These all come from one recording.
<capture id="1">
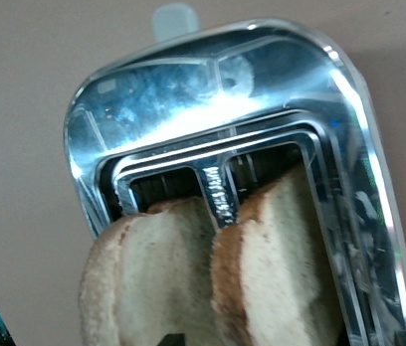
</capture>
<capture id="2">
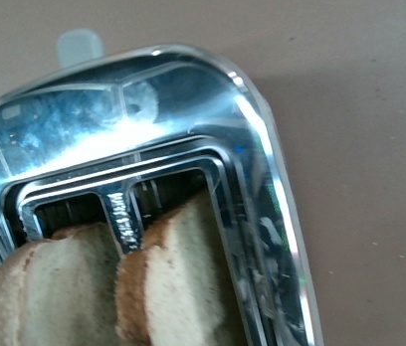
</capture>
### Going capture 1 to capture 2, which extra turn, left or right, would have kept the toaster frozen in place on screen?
left

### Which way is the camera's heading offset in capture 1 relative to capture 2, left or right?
left

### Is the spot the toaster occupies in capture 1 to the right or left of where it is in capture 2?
right

